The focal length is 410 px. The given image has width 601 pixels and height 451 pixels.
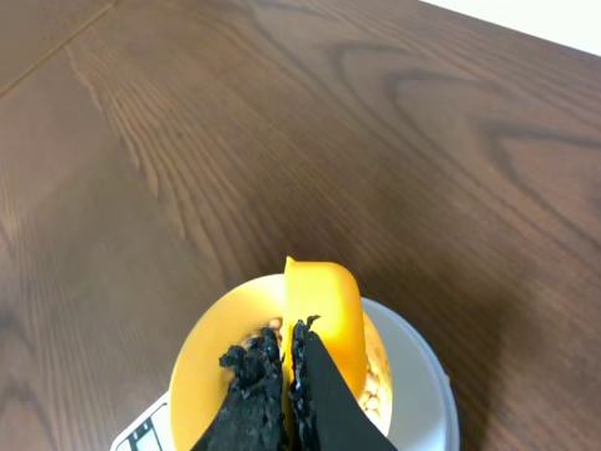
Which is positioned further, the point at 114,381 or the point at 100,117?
the point at 100,117

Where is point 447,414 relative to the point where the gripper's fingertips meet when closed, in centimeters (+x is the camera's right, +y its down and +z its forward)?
(8.3, 6.4, 12.1)

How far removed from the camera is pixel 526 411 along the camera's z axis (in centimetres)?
23.3

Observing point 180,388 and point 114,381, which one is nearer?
point 180,388

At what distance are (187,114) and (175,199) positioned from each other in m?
0.12

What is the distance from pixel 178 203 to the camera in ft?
1.33

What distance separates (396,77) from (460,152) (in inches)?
4.36

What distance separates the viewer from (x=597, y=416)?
0.22m

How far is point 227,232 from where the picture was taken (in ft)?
1.20

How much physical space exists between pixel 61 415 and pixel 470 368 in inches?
12.64

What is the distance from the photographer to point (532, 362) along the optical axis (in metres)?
0.24

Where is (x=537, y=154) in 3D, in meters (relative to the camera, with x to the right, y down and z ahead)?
(0.173, -0.052, 0.307)

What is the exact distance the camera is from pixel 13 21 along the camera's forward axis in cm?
65.3

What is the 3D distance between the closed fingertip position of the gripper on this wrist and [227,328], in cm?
15.6

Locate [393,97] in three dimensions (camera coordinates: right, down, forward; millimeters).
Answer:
(86, -119, 382)

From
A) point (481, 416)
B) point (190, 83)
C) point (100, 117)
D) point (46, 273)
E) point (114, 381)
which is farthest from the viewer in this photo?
point (100, 117)

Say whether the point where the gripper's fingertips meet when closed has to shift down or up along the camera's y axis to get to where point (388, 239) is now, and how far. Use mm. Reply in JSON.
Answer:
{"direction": "up", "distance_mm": 23}

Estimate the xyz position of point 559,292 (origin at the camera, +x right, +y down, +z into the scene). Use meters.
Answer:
(0.158, 0.041, 0.258)

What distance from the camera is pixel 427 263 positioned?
294mm

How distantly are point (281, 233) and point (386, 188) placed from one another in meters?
0.09

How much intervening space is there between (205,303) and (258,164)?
0.472 ft

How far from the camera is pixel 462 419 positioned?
0.24 meters

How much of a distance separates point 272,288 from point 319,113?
0.750 ft

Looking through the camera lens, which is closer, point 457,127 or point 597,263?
point 597,263

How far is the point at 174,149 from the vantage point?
452 millimetres

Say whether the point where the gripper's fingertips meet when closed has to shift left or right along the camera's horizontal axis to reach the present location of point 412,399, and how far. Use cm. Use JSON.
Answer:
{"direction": "right", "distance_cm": 6.5}

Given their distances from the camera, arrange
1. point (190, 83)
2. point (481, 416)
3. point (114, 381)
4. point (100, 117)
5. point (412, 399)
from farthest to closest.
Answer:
point (100, 117) > point (190, 83) > point (114, 381) > point (481, 416) > point (412, 399)
